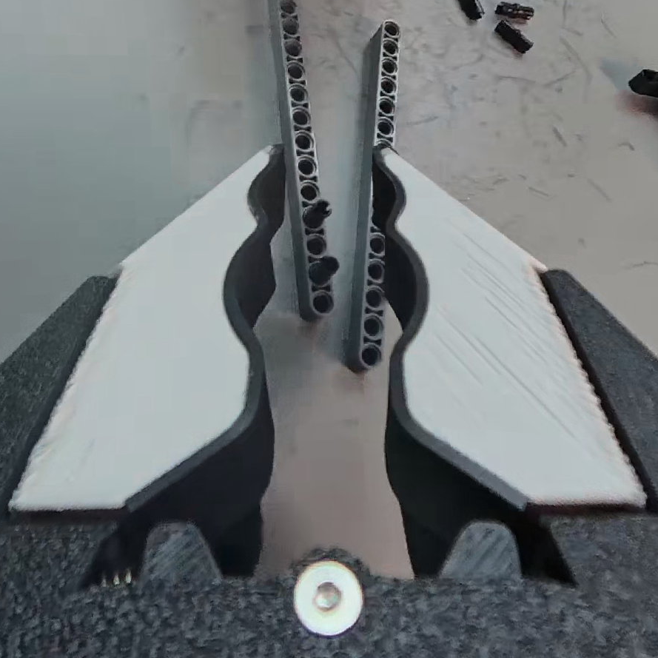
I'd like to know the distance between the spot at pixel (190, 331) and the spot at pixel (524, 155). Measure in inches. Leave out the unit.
6.6

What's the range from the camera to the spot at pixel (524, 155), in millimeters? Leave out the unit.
211

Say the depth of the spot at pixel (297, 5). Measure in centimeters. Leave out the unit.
17.7

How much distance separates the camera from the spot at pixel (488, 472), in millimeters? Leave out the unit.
71

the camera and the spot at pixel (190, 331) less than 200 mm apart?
yes

